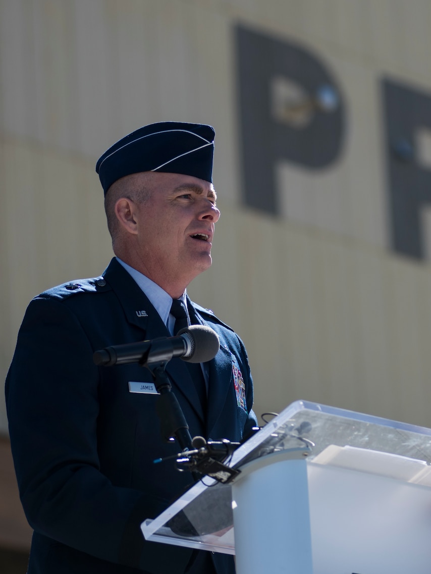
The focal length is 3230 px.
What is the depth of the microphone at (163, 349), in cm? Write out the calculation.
Edge pixels: (94, 353), (219, 346)
Actual size parallel to the image plane ≈ 18.8 cm
Apparent size = √((219 − 94)² + (353 − 346)²) = 125 px
Distance from the camera = focal length × actual size ÷ apparent size = 3230 × 18.8 ÷ 125 = 485.8 cm
